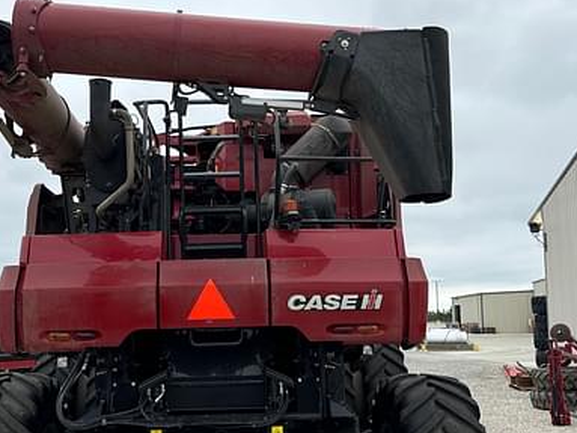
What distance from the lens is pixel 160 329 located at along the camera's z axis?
4039mm

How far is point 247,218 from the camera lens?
4788mm

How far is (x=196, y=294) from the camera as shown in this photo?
13.0 ft

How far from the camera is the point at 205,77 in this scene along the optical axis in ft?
13.1

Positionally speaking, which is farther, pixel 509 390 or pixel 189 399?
pixel 509 390

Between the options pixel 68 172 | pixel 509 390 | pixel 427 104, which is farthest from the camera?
pixel 509 390

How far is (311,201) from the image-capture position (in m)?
4.61

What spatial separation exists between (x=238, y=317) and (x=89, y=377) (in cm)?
137

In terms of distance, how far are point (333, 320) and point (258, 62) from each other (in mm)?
1446

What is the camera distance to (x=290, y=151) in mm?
5077

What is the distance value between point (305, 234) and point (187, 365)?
1040 mm

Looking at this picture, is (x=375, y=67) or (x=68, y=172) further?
(x=68, y=172)

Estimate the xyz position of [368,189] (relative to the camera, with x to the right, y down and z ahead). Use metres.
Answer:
(0.57, -0.19, 5.38)

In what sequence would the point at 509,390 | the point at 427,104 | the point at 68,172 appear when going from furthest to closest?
the point at 509,390
the point at 68,172
the point at 427,104

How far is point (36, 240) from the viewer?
4.12 meters

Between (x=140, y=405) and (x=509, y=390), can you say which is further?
(x=509, y=390)

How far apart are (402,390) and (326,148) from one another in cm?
169

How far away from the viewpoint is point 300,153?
5010mm

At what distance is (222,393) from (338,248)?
106 centimetres

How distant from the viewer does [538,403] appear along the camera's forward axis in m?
12.1

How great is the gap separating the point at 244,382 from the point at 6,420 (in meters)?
1.47

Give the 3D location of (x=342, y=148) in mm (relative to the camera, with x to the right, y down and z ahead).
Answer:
(372, -467, 5158)

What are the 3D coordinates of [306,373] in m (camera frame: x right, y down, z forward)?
(0.11, 0.93, 4.33)
